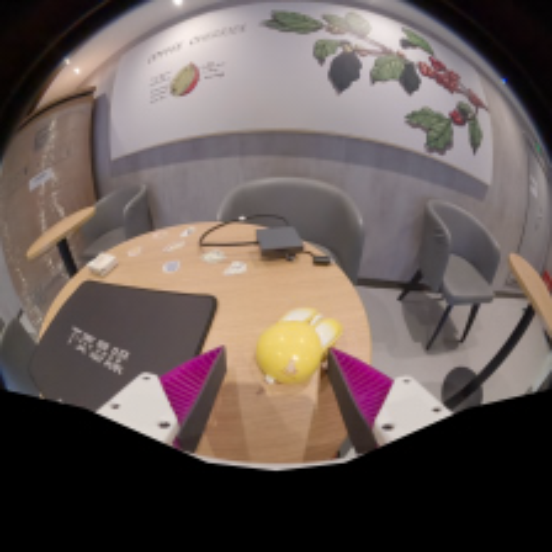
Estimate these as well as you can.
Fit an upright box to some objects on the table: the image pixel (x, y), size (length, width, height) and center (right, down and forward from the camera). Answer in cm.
- yellow bunny toy: [289, 353], [8.1, 5.5, 4.4], [2.1, 6.6, 19.4] cm

